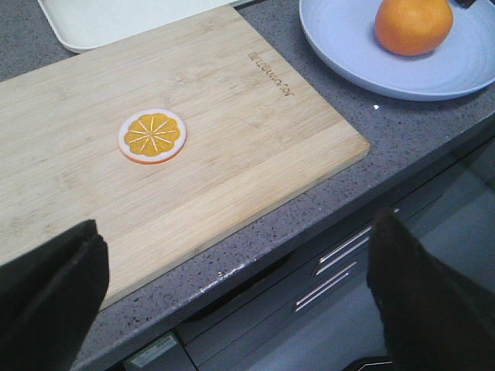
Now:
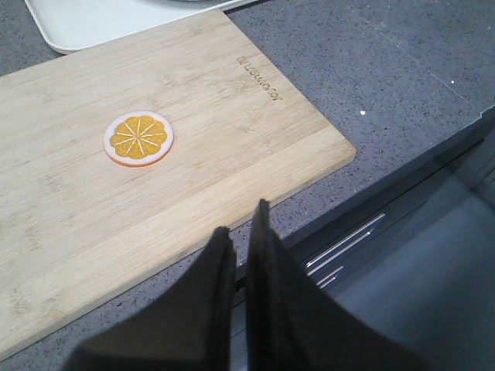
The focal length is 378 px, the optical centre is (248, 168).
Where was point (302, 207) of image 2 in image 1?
[316, 203]
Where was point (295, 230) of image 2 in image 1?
[308, 226]
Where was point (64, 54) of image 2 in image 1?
[77, 53]
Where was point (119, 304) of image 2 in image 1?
[136, 300]
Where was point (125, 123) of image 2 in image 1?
[139, 120]
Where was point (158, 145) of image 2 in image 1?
[171, 142]
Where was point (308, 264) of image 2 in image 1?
[321, 260]
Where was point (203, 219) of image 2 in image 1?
[217, 216]
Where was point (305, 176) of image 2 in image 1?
[319, 172]
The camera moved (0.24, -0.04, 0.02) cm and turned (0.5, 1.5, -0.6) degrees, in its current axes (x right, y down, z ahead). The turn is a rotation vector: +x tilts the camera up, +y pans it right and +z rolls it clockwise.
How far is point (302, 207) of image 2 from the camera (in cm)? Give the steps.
Match in image 1: (316, 203)
Lens distortion: small
Without the rotation = (316, 203) rotated by (-0.5, -1.5, 0.6) degrees = (305, 207)
Parallax in x = 305 - 302 = 3 px, too small to triangulate
Depth ≈ 31.9 cm
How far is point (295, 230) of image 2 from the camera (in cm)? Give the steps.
Match in image 1: (308, 226)
Lens distortion: small
Without the rotation = (308, 226) rotated by (-0.5, -1.5, 0.6) degrees = (297, 230)
Parallax in x = 297 - 295 = 2 px, too small to triangulate
Depth ≈ 30.8 cm
